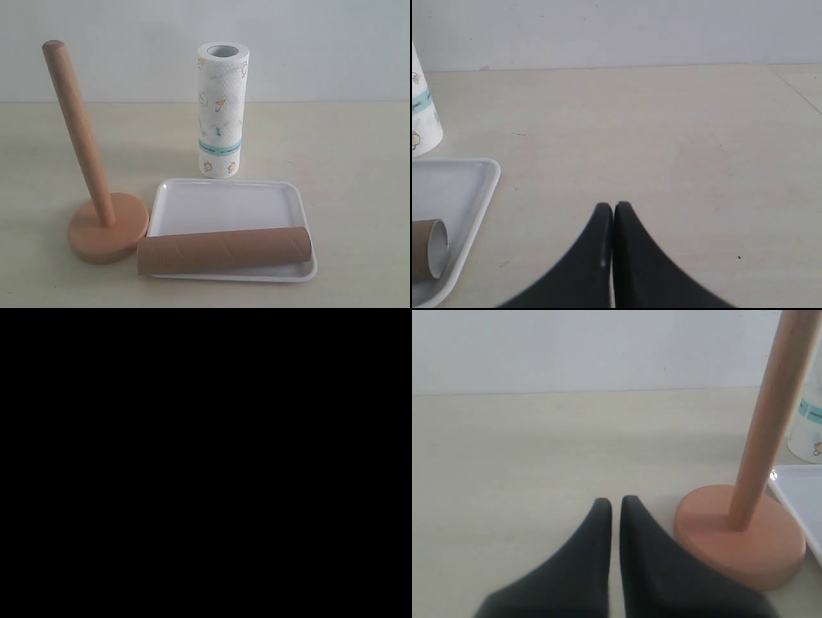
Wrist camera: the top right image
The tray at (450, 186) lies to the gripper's left.
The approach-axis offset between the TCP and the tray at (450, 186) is 22.5 centimeters.
